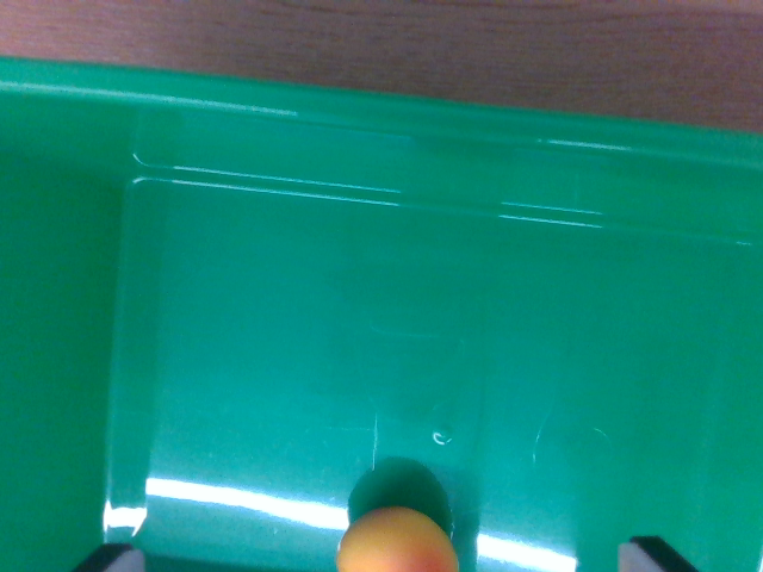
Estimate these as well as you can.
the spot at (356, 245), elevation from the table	0.0 cm.
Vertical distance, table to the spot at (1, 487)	7.6 cm.
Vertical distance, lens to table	36.7 cm.
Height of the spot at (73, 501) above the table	2.5 cm.
